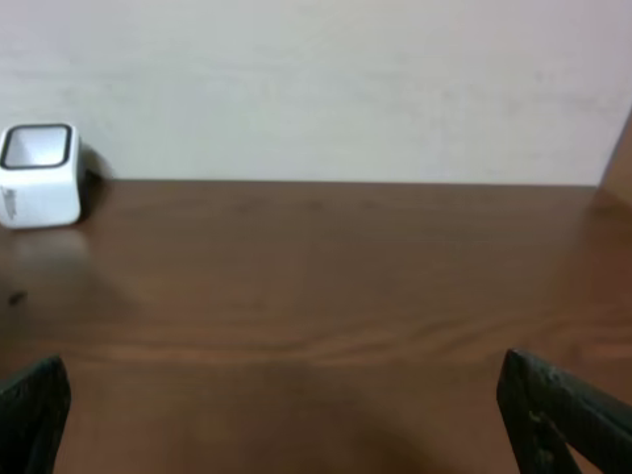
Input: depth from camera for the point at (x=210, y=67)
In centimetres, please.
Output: about 52.5 cm
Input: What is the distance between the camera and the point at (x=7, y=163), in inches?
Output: about 17.1 in
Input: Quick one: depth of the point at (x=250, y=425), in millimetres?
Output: about 271 mm
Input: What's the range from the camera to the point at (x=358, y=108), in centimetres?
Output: about 57.8 cm
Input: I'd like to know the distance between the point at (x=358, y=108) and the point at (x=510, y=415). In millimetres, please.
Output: about 526 mm
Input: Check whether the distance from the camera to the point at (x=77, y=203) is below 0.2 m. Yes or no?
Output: no
